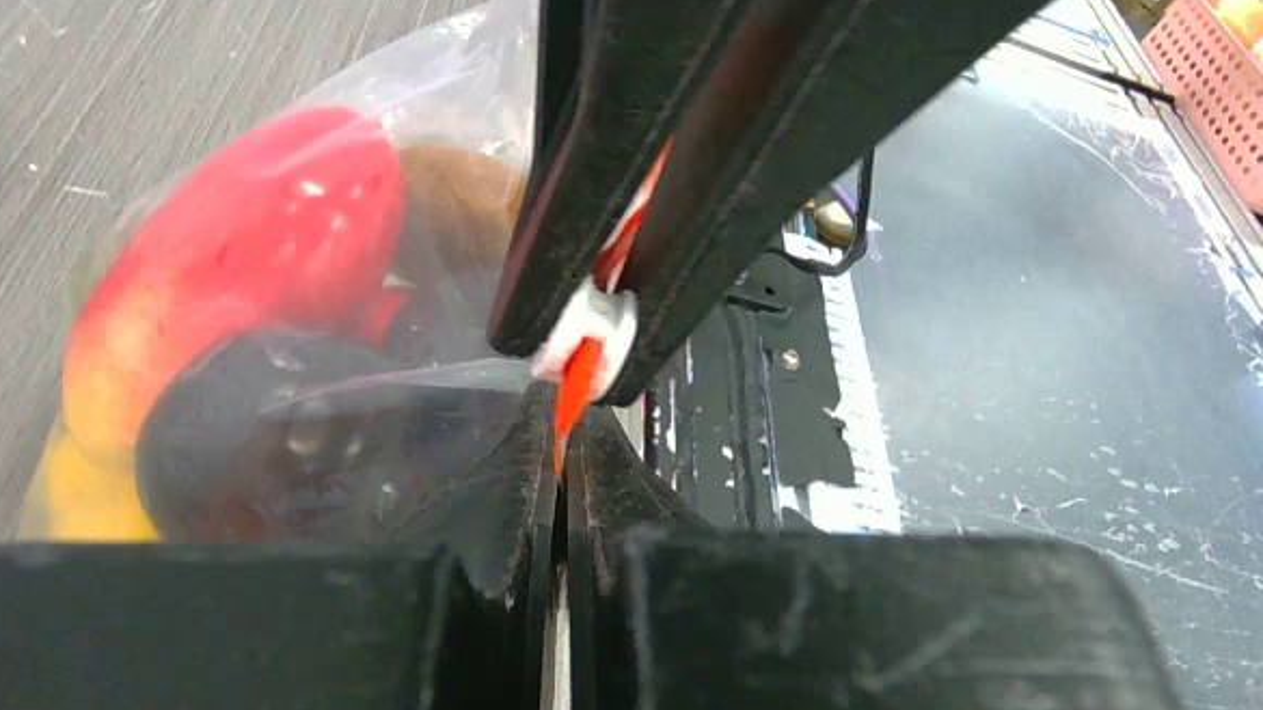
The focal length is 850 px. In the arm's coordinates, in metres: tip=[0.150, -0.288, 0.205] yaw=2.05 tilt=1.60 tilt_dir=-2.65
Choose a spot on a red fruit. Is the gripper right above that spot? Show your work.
Red fruit: pixel (277, 231)
Where the gripper would land: (560, 401)
Offset right in the picture ≈ -0.062 m
Offset up in the picture ≈ 0.064 m
Picture right, in the arm's axes = (cos(yaw), sin(yaw)) = (cos(2.05), sin(2.05)) = (-0.461, 0.887)
Picture up, in the arm's axes = (-sin(yaw), cos(yaw)) = (-0.887, -0.461)
Move = offset right · picture right + offset up · picture up = -0.062 · (-0.461, 0.887) + 0.064 · (-0.887, -0.461) = (-0.028, -0.084) m
New position = tip + move = (0.150, -0.288) + (-0.028, -0.084) = (0.122, -0.372) m
Length of the move = √((-0.028)² + (-0.084)²) = 0.089 m
Lined up (within 0.02 m)? 0.089 ≥ 0.02, so no
